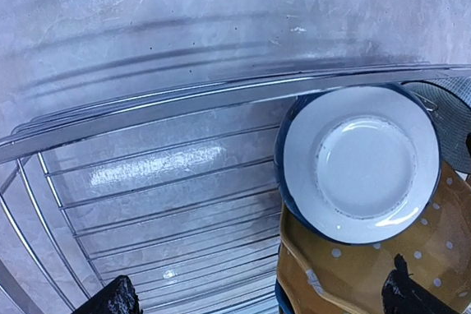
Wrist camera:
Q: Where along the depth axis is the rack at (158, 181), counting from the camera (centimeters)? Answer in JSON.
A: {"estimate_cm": 23.2}
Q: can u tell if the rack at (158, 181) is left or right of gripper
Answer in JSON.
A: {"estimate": "left"}
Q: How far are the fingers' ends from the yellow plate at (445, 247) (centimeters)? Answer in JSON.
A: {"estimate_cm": 18.9}
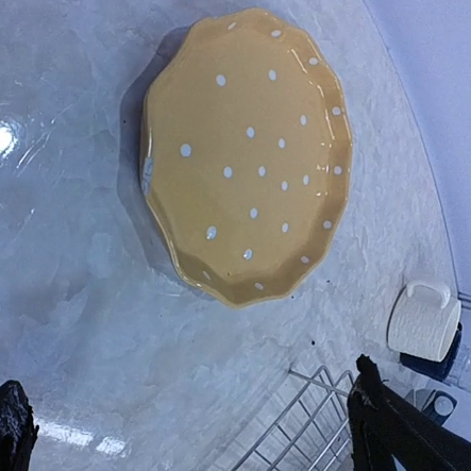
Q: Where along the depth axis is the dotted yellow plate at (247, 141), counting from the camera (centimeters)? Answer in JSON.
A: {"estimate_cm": 23.7}
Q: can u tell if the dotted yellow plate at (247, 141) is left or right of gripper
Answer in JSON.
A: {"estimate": "right"}
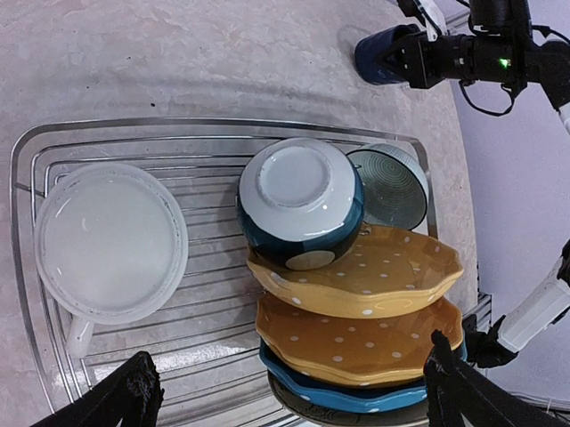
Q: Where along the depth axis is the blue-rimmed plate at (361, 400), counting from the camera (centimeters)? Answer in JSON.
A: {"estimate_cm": 18.2}
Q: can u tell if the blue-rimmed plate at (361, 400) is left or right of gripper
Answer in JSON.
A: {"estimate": "right"}
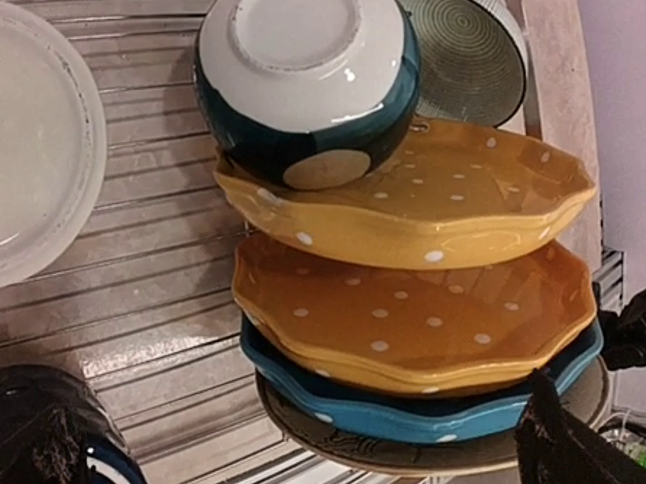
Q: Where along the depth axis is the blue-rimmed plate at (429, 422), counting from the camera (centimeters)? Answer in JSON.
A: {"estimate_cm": 17.3}
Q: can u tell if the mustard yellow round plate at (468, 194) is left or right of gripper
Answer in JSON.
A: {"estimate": "right"}
